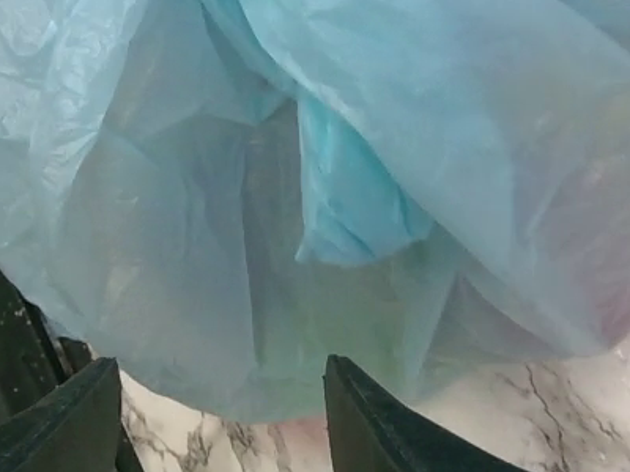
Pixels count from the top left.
Question: aim check on the plastic bag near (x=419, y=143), tolerance 4 cm
True or false?
Answer: False.

Question: How far must you still advance to be level with the plastic bag? No need to be exact.
Answer: 2 cm.

